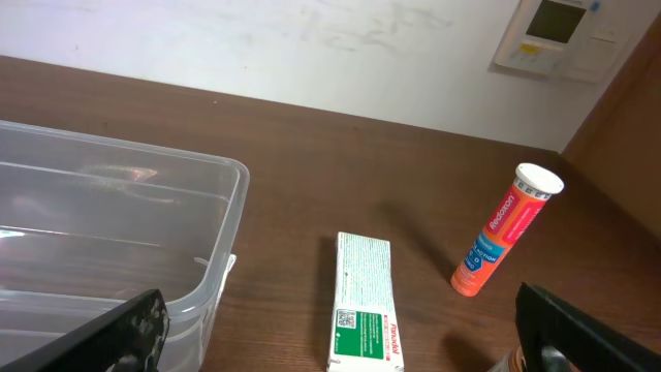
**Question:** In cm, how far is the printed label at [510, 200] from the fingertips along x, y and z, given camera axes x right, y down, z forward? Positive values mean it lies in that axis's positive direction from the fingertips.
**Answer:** (14.5, -2.2, 16.8)

